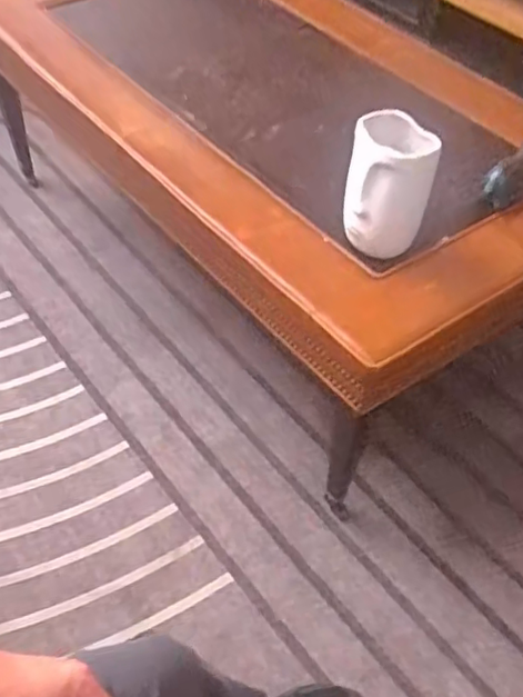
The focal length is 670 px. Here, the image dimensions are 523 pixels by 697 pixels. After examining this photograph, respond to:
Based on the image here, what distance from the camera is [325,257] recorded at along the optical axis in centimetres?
114.7

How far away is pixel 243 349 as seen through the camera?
63.50 inches

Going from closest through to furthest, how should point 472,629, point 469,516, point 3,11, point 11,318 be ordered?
point 472,629
point 469,516
point 11,318
point 3,11

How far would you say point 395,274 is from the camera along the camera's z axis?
114.3 cm

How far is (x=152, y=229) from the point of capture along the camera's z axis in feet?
5.640

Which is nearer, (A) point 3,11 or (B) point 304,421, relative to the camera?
(B) point 304,421

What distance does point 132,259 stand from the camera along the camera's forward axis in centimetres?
187.8

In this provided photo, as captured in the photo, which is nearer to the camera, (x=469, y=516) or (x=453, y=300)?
(x=453, y=300)

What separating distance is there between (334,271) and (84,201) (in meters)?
1.053

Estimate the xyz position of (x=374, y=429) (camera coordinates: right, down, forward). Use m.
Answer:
(0.238, 0.173, 1.415)

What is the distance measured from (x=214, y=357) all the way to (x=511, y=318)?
0.692 metres

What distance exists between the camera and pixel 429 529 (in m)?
1.339

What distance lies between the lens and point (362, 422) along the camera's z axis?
4.692 ft

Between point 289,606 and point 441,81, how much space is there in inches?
46.63

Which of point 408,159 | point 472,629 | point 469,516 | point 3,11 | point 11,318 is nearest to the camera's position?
point 408,159

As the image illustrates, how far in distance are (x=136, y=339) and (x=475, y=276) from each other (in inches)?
35.84

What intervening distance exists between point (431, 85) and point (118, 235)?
84.5cm

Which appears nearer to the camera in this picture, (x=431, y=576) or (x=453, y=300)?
(x=453, y=300)

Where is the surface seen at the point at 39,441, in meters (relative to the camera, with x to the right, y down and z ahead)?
(-0.479, 0.202, 1.427)

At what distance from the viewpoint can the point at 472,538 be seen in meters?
1.324

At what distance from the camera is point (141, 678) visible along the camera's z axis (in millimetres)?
548

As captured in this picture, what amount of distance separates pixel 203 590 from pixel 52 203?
1304 millimetres

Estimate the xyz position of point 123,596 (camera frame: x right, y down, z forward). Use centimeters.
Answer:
(-26.1, 46.9, 121.8)
